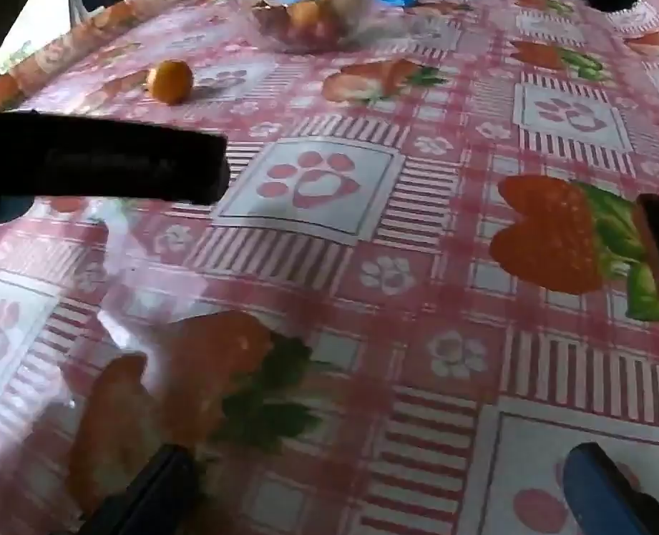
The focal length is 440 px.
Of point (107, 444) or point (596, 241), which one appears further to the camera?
point (596, 241)

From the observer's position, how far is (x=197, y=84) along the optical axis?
1.064 ft

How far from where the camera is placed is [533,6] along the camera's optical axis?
0.454 m

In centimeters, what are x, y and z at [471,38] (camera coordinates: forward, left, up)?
(34.4, -12.0, 21.0)

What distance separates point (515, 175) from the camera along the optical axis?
0.637ft

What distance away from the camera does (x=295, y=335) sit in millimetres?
145

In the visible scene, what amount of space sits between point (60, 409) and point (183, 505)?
0.244 feet

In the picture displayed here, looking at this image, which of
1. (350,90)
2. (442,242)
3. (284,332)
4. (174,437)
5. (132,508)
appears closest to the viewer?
(132,508)

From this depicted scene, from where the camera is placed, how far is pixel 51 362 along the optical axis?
15.1 cm

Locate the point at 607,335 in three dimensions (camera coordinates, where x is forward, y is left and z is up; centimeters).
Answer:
(12.9, -9.5, -2.1)

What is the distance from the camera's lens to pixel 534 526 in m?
0.092

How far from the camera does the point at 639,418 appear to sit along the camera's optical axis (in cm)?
10.6

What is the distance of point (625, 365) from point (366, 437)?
0.090 meters

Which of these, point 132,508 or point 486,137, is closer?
point 132,508

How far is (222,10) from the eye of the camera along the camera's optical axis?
1.788ft

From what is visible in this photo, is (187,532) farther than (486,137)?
No

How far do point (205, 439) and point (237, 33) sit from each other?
1.444 ft

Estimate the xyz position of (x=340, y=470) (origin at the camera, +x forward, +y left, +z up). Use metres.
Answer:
(0.111, -0.002, -0.055)

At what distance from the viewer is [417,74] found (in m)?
0.285

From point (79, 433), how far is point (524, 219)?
192 mm

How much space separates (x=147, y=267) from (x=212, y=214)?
0.127 ft

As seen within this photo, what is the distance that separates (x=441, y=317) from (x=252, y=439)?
73 millimetres

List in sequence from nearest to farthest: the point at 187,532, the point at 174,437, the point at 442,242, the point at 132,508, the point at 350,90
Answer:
the point at 132,508
the point at 187,532
the point at 174,437
the point at 442,242
the point at 350,90
